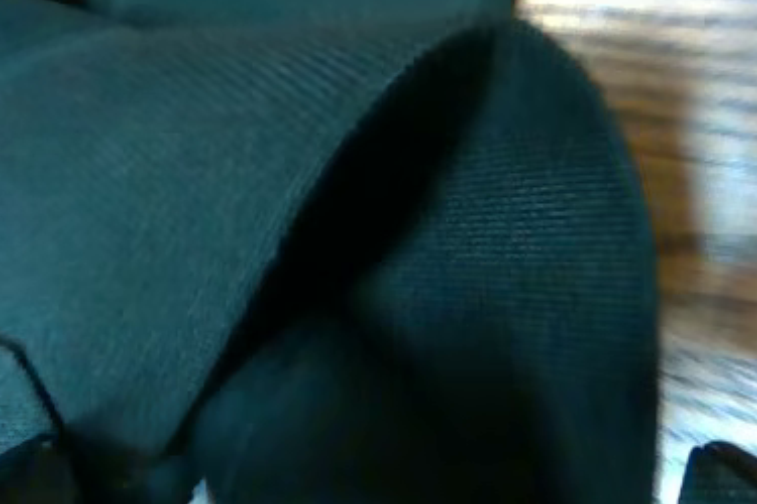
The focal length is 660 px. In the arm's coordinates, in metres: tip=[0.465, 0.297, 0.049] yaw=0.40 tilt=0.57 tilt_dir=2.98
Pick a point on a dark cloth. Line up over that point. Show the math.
Dark cloth: at (200, 160)
Going straight down, the gripper lands at: (374, 475)
Gap right in the image: about -0.017 m
Gap up in the image: about 0.045 m
Image right, in the arm's axes = (cos(yaw), sin(yaw)) = (cos(0.40), sin(0.40)) = (0.921, 0.389)
Image up, in the arm's axes = (-sin(yaw), cos(yaw)) = (-0.389, 0.921)
Move = gap right * image right + gap up * image up = -0.017 * (0.921, 0.389) + 0.045 * (-0.389, 0.921) = (-0.033, 0.035) m
Goal = tip + move = (0.465, 0.297) + (-0.033, 0.035) = (0.432, 0.332) m
Length of the move = sqrt((-0.033)^2 + 0.035^2) = 0.048 m
Lined up already (within 0.02 m)? 0.048 >= 0.02, so no
